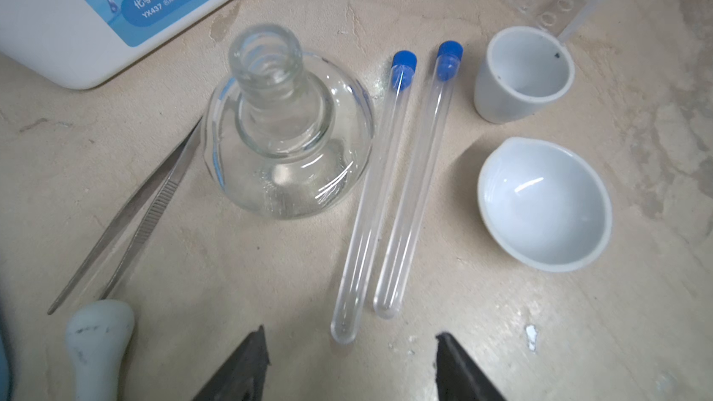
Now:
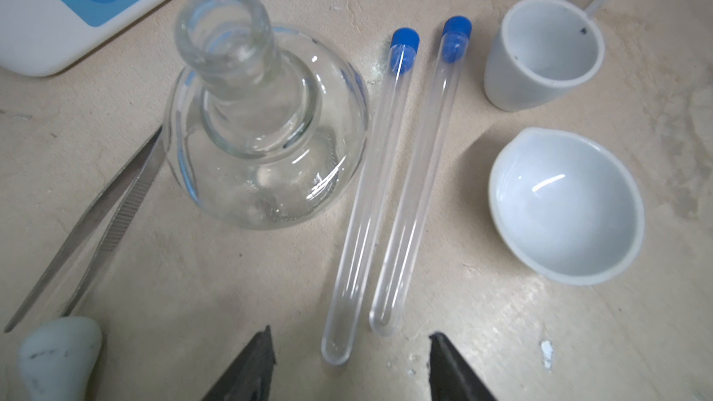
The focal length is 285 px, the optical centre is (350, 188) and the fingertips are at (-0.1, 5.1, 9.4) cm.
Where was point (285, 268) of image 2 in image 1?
[298, 260]
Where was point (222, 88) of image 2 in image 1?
[259, 100]
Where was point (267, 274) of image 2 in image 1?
[282, 264]
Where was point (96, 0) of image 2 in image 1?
[136, 24]
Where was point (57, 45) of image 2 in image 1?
[98, 62]
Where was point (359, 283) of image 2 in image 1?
[364, 273]
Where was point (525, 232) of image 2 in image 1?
[510, 228]
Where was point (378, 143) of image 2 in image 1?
[381, 150]
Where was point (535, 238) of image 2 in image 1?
[519, 233]
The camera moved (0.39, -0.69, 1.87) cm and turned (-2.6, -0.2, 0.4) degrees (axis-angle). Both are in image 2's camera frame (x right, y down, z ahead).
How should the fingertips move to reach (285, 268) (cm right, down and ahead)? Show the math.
Match in image 1: (298, 260)
Lens distortion: small
With the camera's turn undone = (298, 260) rotated by (2.6, 0.2, -0.4) degrees = (300, 247)
Disparity in y = 247 - 268 = -21 px
Pixels from centre = 247 - 188 = 59 px
Depth = (focal length * move down - pixels from centre * move ahead) / disparity = (285 * (-0.69) - 59 * 1.87) / (-21) = (-196.65 - 110.33) / (-21) = -306.98 / (-21) = 14.6 cm
Right of the camera ≈ -3.3 cm
Down from the camera ≈ 3.9 cm
From the fingertips = (right, down, depth) - fingertips = (-3.3, 3.9, 14.6) - (-0.1, 5.1, 9.4) = (-3.2, -1.2, 5.2) cm
Would the fingertips close on that exact spot? no
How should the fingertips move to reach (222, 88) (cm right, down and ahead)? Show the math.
Match in image 1: (259, 100)
Lens distortion: small
With the camera's turn undone = (259, 100) rotated by (2.6, 0.2, -0.4) degrees = (258, 86)
Disparity in x = 258 - 222 = 36 px
Pixels from centre = 258 - 350 = -92 px
Depth = (focal length * move right - pixels from centre * move ahead) / disparity = (285 * 0.39 - (-92) * 1.87) / 36 = (111.15 - (-172.04)) / 36 = 283.19 / 36 = 7.9 cm
Right of the camera ≈ -3.5 cm
Down from the camera ≈ -2.6 cm
From the fingertips = (right, down, depth) - fingertips = (-3.5, -2.6, 7.9) - (-0.1, 5.1, 9.4) = (-3.4, -7.7, -1.5) cm
Would the fingertips close on that exact spot? no
